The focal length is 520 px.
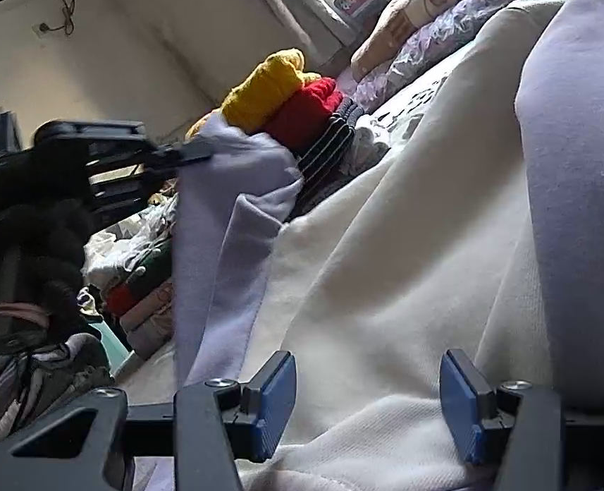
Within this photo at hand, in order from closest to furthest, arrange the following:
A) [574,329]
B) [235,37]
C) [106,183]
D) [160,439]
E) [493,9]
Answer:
[160,439] < [574,329] < [106,183] < [493,9] < [235,37]

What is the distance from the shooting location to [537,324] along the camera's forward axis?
0.13 m

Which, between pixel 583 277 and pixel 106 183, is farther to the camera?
pixel 106 183

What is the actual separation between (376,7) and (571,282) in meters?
1.89

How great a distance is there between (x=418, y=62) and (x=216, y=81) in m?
1.34

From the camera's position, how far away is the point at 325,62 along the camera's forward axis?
196.1cm

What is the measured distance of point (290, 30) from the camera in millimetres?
1903

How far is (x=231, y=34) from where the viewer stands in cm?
219.7

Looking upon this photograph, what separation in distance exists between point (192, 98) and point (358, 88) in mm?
1183

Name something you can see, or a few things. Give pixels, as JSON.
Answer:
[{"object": "cream sweatshirt", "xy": [416, 200]}, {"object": "sleeve", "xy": [218, 243]}]

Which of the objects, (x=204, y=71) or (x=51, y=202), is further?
(x=204, y=71)

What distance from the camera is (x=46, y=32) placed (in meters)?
2.17

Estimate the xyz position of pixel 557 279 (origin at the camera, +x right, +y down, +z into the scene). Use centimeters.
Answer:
(6.8, 0.9, 12.9)

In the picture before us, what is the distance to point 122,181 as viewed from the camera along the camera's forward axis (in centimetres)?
39.0

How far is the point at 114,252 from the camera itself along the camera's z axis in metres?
0.79

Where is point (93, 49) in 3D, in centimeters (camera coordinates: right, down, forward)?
(-103.2, -92.9, 228.3)

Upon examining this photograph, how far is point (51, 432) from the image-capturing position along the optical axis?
0.07 metres

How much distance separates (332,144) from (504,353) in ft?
1.75
